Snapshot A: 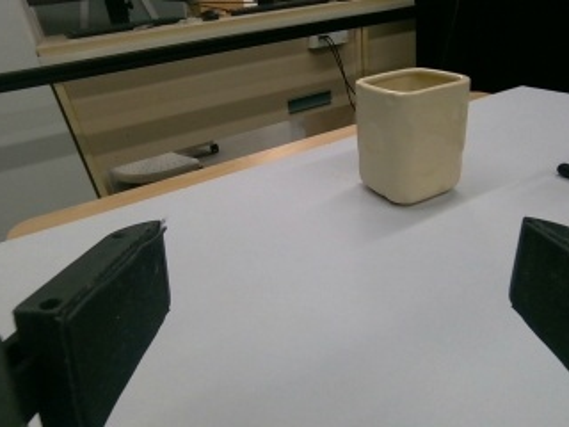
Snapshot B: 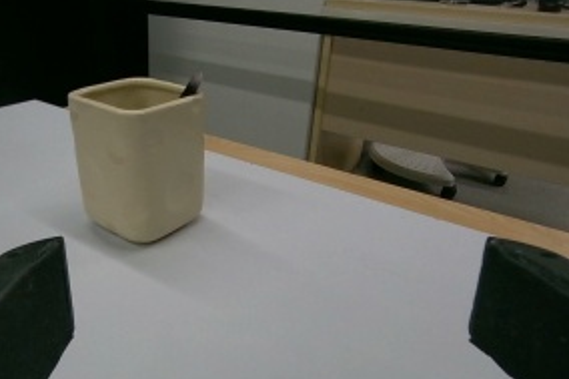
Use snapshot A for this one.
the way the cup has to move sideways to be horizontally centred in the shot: left.
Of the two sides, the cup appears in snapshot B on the left.
